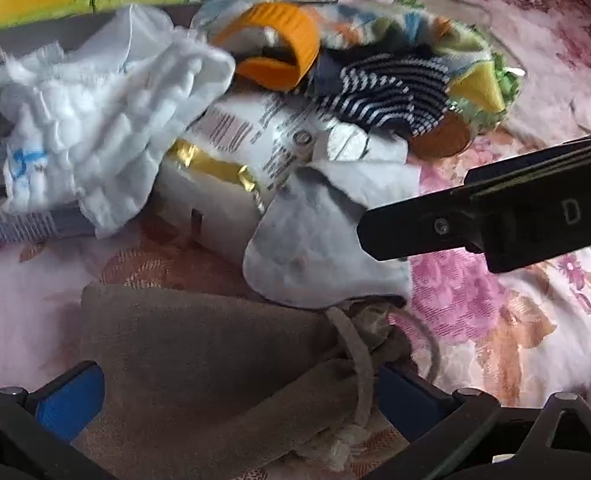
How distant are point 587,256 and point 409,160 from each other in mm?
166

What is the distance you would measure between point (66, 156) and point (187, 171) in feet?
0.194

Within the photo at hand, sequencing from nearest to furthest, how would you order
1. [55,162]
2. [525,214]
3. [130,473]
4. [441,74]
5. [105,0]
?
[525,214]
[130,473]
[55,162]
[441,74]
[105,0]

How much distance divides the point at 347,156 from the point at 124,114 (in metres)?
0.112

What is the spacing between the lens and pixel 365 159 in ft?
0.766

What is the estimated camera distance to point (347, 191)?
0.689 ft

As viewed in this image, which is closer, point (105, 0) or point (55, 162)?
point (55, 162)

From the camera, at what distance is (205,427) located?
0.165m

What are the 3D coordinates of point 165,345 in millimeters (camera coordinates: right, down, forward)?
(-54, 45, 180)

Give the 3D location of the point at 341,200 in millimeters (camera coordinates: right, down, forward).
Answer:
(22, -18, 208)

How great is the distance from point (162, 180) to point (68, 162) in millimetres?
47

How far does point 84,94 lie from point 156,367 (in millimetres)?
143

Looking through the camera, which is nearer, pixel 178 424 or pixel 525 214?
pixel 525 214

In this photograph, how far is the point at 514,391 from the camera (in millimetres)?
221

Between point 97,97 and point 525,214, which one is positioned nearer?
point 525,214

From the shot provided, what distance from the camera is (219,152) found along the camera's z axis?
0.205 metres

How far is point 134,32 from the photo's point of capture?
8.98 inches

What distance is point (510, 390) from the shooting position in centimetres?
22.1

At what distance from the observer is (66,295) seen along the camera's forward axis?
8.01 inches

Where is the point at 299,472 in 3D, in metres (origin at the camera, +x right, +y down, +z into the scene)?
(0.004, 0.099, 0.174)

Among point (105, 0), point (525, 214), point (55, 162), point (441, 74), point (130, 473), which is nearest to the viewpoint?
point (525, 214)

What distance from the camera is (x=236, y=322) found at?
18.2cm

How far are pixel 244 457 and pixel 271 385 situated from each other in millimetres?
33
